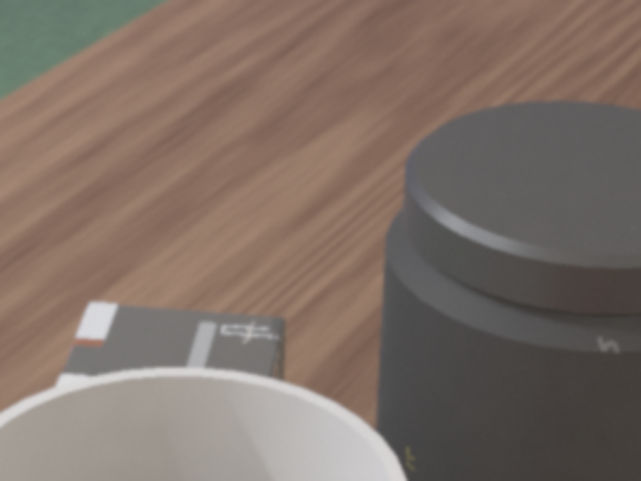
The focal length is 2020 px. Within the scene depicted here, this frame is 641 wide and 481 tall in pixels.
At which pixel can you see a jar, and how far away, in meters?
(563, 411), 0.425 meters

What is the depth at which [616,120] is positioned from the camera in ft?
1.548

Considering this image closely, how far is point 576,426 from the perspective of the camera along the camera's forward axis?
427mm

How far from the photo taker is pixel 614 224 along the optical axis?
42.5cm

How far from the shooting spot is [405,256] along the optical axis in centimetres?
44.6
